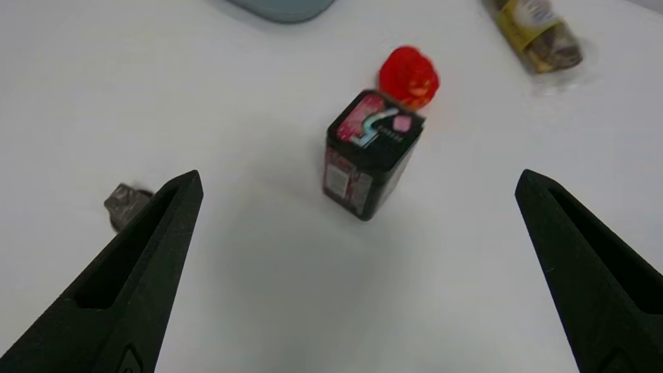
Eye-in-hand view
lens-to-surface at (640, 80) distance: 357mm
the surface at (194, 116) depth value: 317mm
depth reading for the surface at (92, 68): 333mm
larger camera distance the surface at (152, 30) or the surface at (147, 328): the surface at (152, 30)
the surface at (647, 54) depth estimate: 371mm
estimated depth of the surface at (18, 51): 337mm
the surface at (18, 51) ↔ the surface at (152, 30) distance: 110mm
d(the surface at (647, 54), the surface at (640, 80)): 33mm
